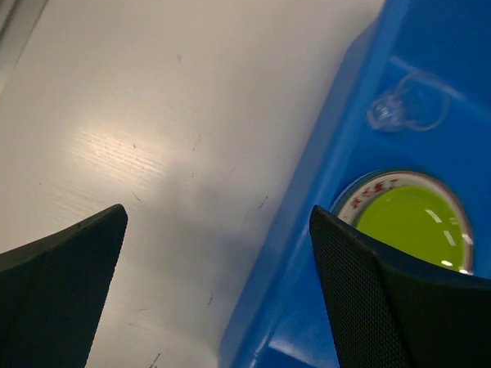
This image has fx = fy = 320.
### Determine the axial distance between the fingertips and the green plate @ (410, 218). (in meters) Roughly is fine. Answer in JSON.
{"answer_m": 0.12}

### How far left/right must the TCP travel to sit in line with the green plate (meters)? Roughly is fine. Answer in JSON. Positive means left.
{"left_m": -0.22}

